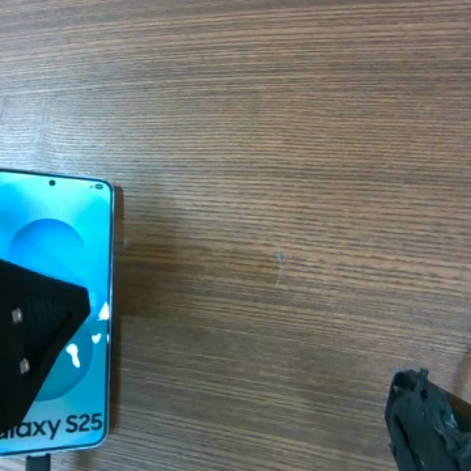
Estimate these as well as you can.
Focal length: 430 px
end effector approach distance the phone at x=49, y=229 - 0.13m.
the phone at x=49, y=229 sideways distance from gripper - Left 0.07m.
